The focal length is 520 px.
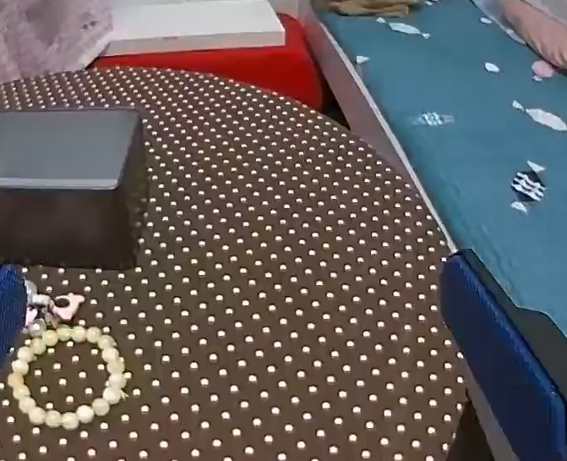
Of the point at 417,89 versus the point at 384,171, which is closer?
the point at 384,171

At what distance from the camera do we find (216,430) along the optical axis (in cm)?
26.2

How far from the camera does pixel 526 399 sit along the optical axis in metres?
0.079

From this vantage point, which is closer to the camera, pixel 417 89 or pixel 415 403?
pixel 415 403

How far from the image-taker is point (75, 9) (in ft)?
4.139

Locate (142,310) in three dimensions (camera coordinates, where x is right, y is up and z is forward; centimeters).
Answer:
(-8.6, -5.2, 31.5)

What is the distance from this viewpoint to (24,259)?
0.329 meters

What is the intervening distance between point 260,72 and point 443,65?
0.525 metres

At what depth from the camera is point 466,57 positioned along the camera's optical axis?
50.38 inches

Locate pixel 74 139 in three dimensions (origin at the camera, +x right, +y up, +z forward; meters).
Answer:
(-0.140, 0.058, 0.328)

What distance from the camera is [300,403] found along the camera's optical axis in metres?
0.277

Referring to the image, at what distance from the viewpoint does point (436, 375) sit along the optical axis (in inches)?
11.46

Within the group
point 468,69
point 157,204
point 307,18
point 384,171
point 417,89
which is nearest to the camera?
point 157,204

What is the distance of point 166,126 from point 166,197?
10.2cm

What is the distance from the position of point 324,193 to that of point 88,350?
0.212 meters

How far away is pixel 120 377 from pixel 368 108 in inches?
39.02

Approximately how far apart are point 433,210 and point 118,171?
693 millimetres

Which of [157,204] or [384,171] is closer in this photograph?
[157,204]

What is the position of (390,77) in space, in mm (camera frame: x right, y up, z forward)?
(256, 349, 1173)

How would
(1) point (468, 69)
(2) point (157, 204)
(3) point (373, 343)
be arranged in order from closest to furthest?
(3) point (373, 343) → (2) point (157, 204) → (1) point (468, 69)

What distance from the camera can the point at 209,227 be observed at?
0.376 metres

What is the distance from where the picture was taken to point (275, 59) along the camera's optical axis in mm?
1439

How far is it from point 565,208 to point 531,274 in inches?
7.93
